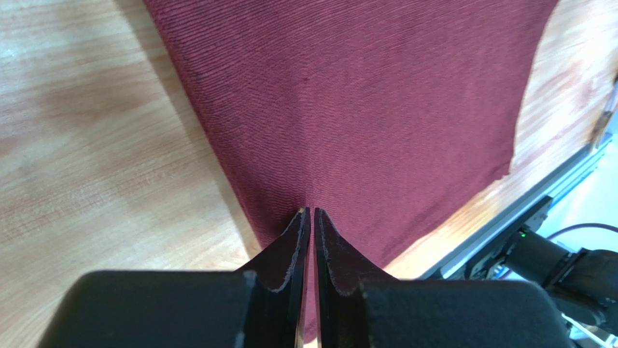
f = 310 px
am I lined up on the cloth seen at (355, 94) to within 0.77 inches
=> Nope
Report the distance the cloth lies ahead of the fingertips along the gripper's heading. [inches] Reply in plain English.
=> Around 2.0 inches forward.
